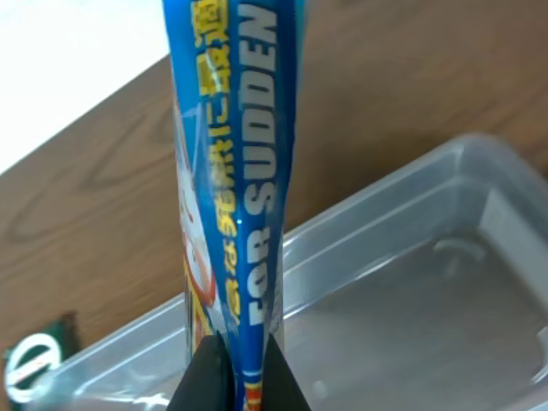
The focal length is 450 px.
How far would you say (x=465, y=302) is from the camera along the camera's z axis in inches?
12.08

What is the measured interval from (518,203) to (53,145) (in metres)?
0.49

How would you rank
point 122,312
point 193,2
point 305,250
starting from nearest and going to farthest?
1. point 193,2
2. point 305,250
3. point 122,312

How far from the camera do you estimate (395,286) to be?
32.6 cm

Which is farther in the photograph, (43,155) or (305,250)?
(43,155)

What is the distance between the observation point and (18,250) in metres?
0.47

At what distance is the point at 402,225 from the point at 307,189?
0.337ft

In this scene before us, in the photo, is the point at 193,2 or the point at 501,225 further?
the point at 501,225

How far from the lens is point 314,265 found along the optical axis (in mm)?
294

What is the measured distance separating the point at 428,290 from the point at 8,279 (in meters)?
0.41

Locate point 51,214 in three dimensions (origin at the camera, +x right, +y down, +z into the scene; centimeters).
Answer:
(-24.4, 1.0, 47.3)

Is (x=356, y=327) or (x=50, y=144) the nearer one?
(x=356, y=327)

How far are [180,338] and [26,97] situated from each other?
12.90 inches

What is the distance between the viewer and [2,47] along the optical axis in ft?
1.33

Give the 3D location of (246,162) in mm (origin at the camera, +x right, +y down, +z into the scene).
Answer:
(-4, -7, 70)

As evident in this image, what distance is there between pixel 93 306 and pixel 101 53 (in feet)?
0.86

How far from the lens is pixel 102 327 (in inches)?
15.38

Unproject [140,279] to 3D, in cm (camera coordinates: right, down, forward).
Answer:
(-12.2, 6.7, 40.0)

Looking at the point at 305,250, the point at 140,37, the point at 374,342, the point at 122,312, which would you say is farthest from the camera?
the point at 140,37

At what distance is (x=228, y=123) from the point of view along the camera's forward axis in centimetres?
6.9

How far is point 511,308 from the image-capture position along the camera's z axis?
297 mm

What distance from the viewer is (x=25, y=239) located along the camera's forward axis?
1.543ft

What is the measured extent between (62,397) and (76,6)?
0.34 meters
